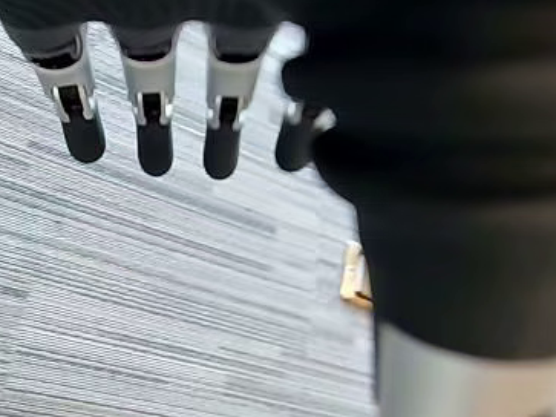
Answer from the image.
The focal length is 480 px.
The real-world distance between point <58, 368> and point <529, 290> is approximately 62.7 centimeters.
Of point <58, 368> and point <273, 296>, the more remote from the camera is point <273, 296>.
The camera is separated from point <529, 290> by 5.5 centimeters.
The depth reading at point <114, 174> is 66.2 centimeters.
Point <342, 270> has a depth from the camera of 84.9 centimeters.
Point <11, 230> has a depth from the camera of 57.6 centimeters.
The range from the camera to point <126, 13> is 8.2 centimeters.
